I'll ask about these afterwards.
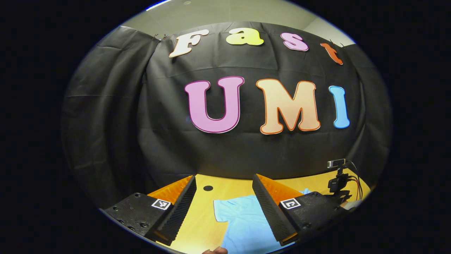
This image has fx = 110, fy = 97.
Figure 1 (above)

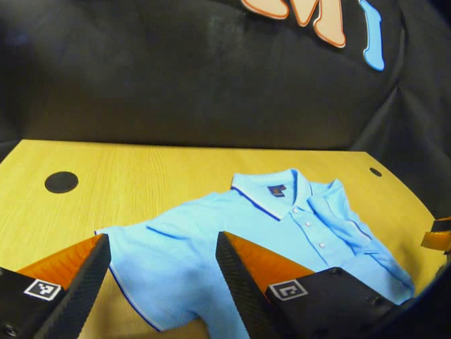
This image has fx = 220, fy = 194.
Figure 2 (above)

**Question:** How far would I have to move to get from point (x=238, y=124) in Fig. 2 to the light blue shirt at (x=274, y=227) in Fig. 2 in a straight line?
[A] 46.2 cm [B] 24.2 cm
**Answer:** [B]

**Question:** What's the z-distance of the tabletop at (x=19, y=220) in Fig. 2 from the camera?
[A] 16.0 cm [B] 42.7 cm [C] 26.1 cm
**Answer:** [A]

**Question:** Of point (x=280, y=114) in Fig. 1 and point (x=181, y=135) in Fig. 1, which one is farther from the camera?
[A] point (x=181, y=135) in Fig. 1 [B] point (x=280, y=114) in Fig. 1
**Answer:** [A]

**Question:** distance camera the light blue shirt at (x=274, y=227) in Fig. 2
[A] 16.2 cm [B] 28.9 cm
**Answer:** [B]

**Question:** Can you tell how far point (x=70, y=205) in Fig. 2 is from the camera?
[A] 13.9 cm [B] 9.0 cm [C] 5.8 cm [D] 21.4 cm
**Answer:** [D]

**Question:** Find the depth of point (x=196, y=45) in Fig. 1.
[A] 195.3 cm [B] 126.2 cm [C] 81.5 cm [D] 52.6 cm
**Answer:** [D]

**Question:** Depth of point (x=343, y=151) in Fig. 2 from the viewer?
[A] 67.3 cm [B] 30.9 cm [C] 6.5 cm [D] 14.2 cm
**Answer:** [A]

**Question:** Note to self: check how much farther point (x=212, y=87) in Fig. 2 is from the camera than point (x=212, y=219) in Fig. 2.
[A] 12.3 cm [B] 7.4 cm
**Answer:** [B]

